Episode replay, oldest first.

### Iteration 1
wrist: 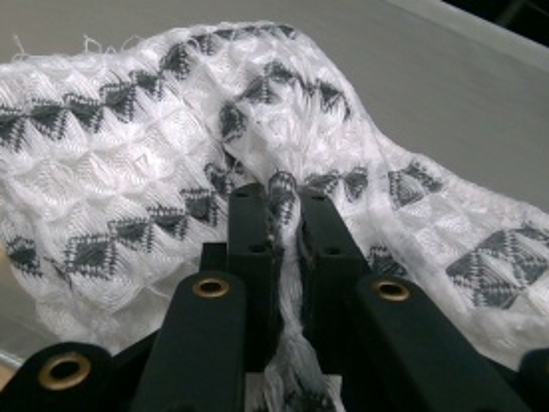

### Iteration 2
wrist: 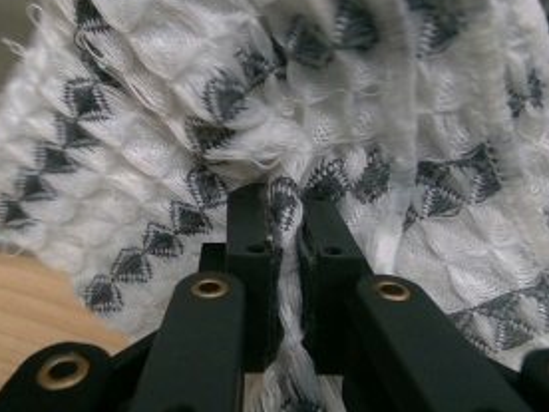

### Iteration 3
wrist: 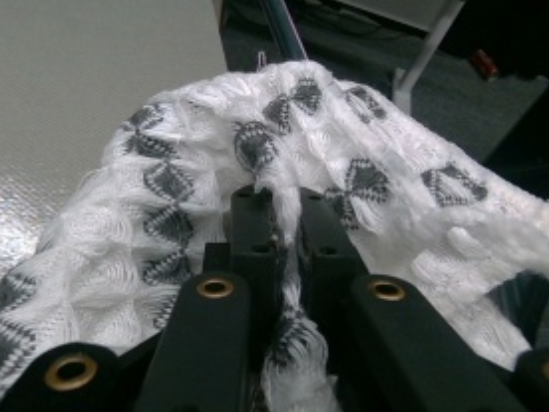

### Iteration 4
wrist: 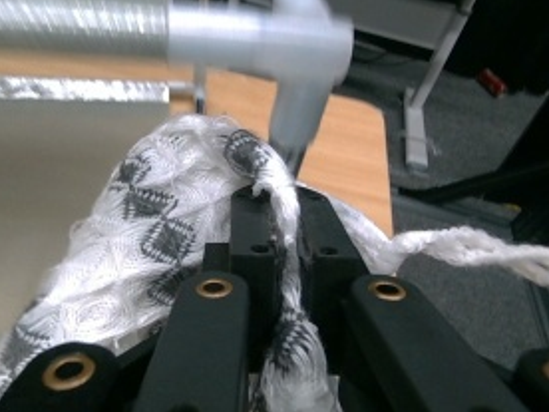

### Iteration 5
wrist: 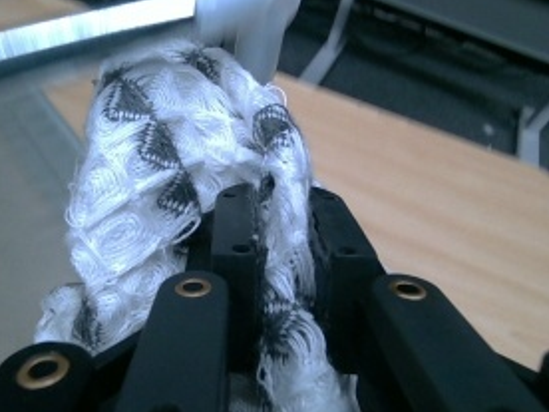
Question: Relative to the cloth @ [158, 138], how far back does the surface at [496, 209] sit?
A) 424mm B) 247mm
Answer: B

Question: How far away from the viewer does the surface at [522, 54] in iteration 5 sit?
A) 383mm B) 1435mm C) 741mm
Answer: B

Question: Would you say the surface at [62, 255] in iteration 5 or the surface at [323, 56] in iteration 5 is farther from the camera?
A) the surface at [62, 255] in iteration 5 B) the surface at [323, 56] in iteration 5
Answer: B

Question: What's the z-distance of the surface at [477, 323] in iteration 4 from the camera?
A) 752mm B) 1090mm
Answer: B

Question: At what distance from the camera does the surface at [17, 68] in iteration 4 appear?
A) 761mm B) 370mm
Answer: B

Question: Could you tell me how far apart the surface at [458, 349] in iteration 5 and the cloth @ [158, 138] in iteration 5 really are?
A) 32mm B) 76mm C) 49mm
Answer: B

